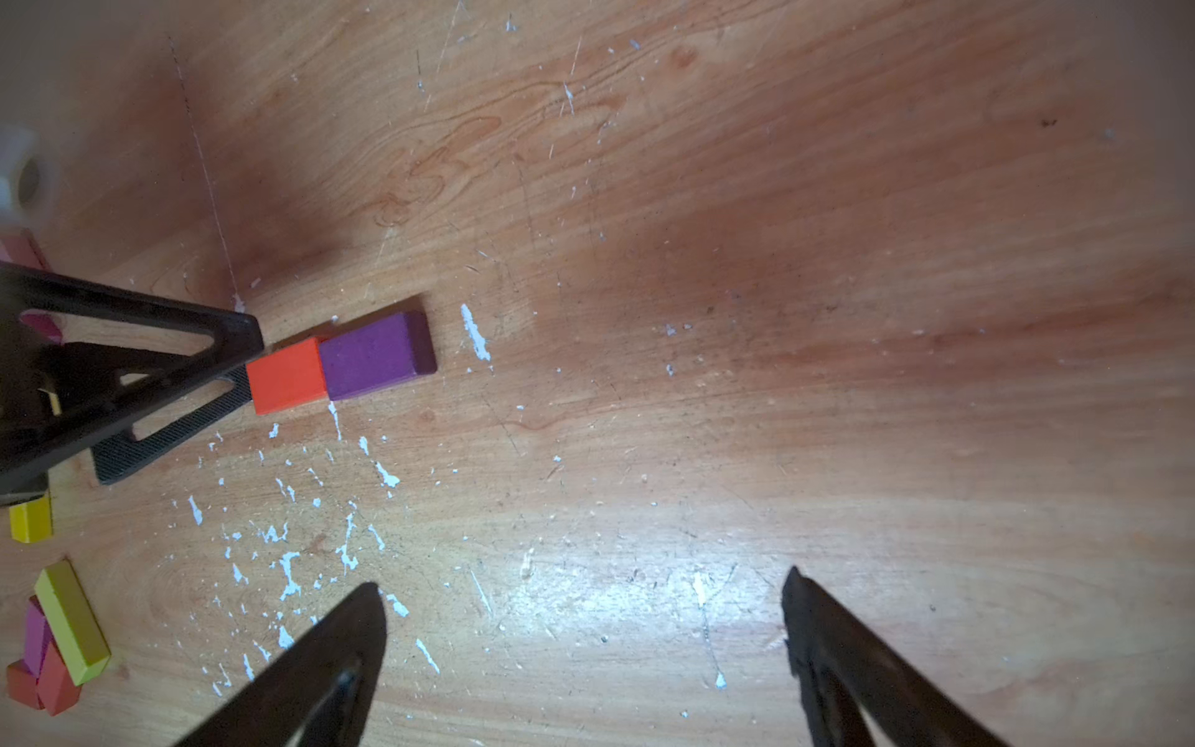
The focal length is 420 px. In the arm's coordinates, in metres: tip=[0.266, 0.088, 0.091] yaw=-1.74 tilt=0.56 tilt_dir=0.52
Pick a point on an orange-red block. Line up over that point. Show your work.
Orange-red block: at (288, 385)
Spot straight below the gripper: (660, 493)
Error right in the image ≈ -0.198 m
Error up in the image ≈ 0.034 m
Image right, in the arm's axes = (cos(yaw), sin(yaw)) = (cos(-1.74), sin(-1.74)) = (-0.168, -0.986)
Image up, in the arm's axes = (-sin(yaw), cos(yaw)) = (0.986, -0.168)
Move = error right * image right + error up * image up = -0.198 * (-0.168, -0.986) + 0.034 * (0.986, -0.168) = (0.067, 0.190) m
Target = tip + move = (0.266, 0.088) + (0.067, 0.190) = (0.333, 0.278) m
Distance to move = sqrt(0.067^2 + 0.190^2) = 0.201 m
Lined up before moving (within 0.02 m)? 0.201 >= 0.02, so no
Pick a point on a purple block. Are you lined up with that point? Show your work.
Purple block: at (383, 353)
Spot straight below the gripper: (660, 493)
Error right in the image ≈ -0.130 m
Error up in the image ≈ 0.051 m
Image right, in the arm's axes = (cos(yaw), sin(yaw)) = (cos(-1.74), sin(-1.74)) = (-0.168, -0.986)
Image up, in the arm's axes = (-sin(yaw), cos(yaw)) = (0.986, -0.168)
Move = error right * image right + error up * image up = -0.130 * (-0.168, -0.986) + 0.051 * (0.986, -0.168) = (0.072, 0.120) m
Target = tip + move = (0.266, 0.088) + (0.072, 0.120) = (0.338, 0.208) m
Distance to move = sqrt(0.072^2 + 0.120^2) = 0.140 m
Lined up (within 0.02 m)? 0.140 >= 0.02, so no
